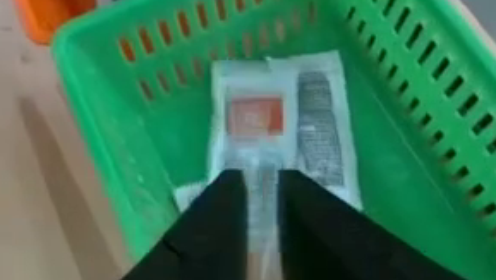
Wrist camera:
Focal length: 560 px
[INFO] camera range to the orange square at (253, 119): 0.204m
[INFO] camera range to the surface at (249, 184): 0.195m
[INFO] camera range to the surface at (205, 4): 0.183m
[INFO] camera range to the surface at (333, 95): 0.209m
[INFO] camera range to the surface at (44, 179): 0.212m
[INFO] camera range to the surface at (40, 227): 0.206m
